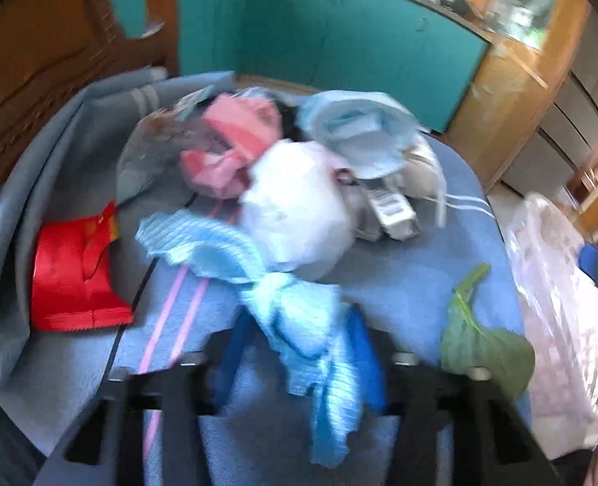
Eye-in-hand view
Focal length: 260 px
pixel <442, 283> depth (cm) = 15
spatial distance pixel <233, 123> to pixel <144, 88> (cm) = 12
pixel <449, 295> depth estimate (cm) = 15
proximity winner pixel <180, 197> vs pixel <233, 123> = pixel <233, 123>
pixel <486, 275> depth value (cm) = 16
pixel <122, 365> z distance from camera (cm) = 9
pixel <144, 88> z distance from camera (cm) = 16
pixel <486, 275> ↔ pixel <442, 283> distance (cm) = 5
